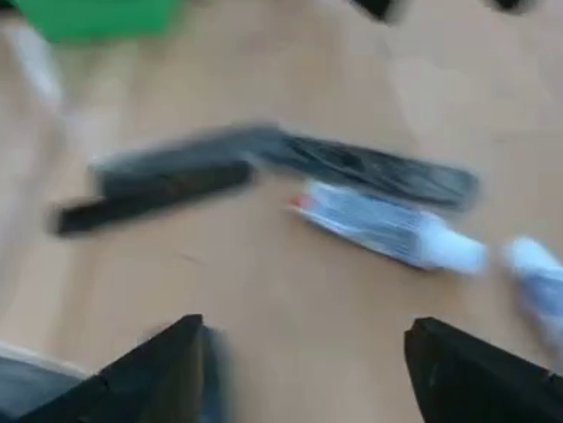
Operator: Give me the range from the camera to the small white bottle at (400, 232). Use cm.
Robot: 22.6cm.
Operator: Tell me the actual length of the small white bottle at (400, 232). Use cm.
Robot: 9.9cm.
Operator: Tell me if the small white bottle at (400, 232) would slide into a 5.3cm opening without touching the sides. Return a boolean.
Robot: True
